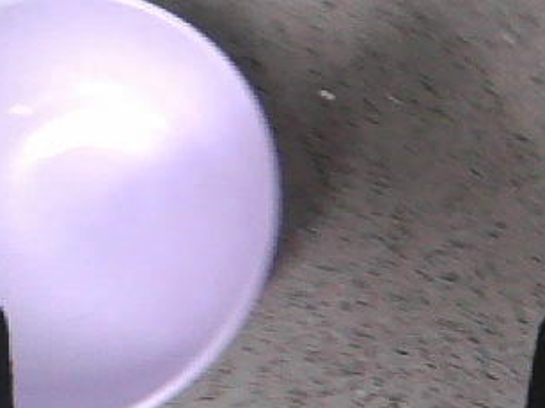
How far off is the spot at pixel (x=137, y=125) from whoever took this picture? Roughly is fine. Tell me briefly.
The depth is 27 centimetres.
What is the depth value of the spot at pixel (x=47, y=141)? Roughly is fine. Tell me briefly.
28 centimetres, roughly.
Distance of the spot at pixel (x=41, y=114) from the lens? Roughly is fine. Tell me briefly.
I'd say 28 centimetres.
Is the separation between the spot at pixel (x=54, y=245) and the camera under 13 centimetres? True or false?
false
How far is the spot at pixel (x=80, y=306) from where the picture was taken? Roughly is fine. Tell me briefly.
Estimated at 27 centimetres.
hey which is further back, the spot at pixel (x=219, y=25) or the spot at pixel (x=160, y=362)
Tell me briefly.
The spot at pixel (x=219, y=25) is more distant.
